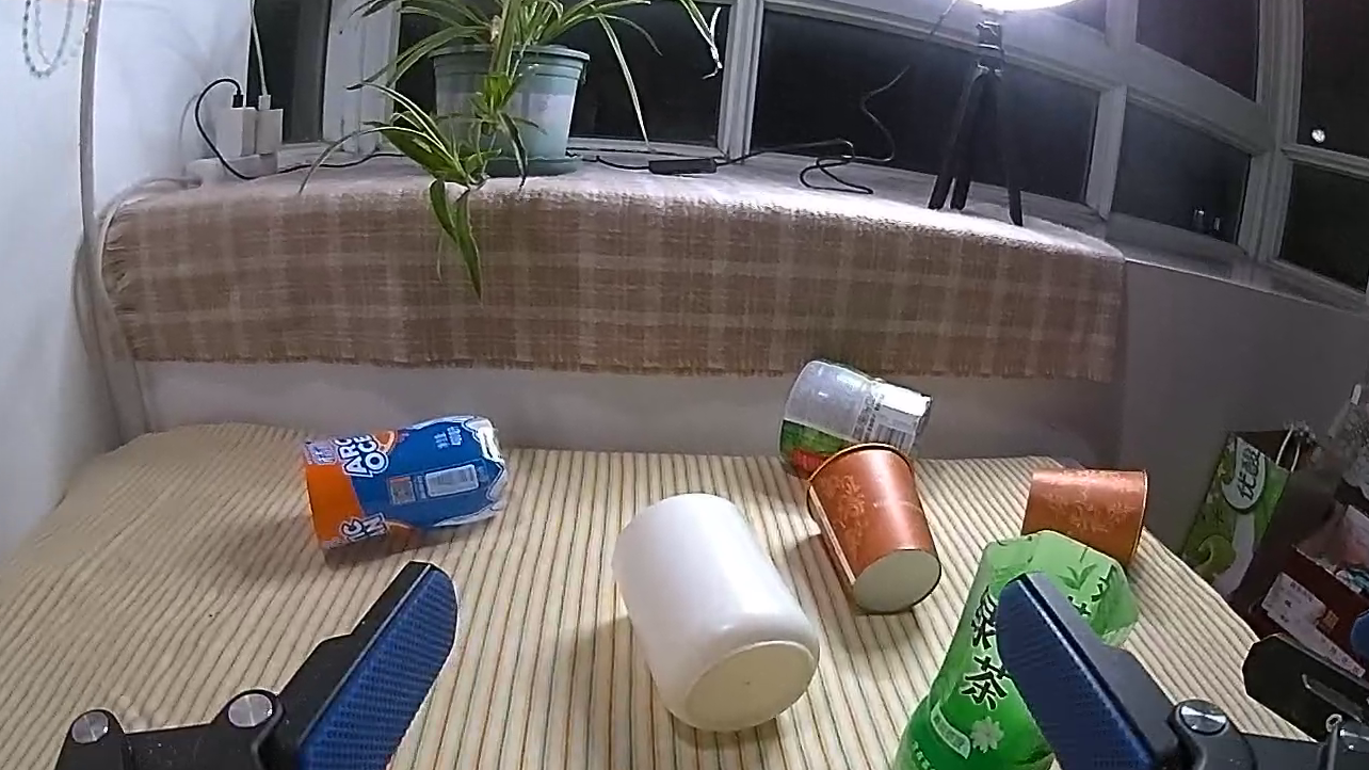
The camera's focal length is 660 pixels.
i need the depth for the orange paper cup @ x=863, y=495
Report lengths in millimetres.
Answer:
366
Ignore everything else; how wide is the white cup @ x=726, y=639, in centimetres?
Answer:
6.9
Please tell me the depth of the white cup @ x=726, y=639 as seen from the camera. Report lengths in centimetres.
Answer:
24.1
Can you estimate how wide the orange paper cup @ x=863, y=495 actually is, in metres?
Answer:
0.059
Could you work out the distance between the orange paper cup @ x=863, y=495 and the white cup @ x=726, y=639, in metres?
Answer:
0.152
